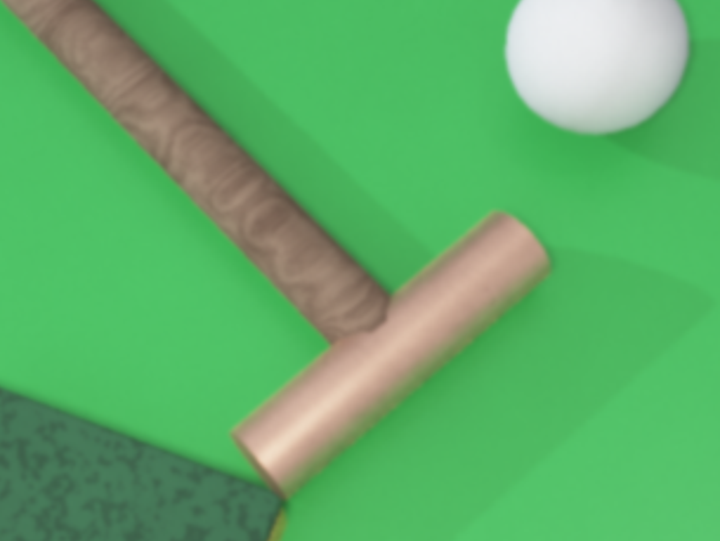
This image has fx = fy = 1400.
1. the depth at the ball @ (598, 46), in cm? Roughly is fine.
44
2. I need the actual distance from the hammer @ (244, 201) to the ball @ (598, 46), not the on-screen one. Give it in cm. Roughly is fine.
12
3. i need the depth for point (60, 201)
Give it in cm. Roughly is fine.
48
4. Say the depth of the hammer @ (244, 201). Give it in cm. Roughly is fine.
45
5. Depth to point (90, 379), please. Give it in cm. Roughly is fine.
46
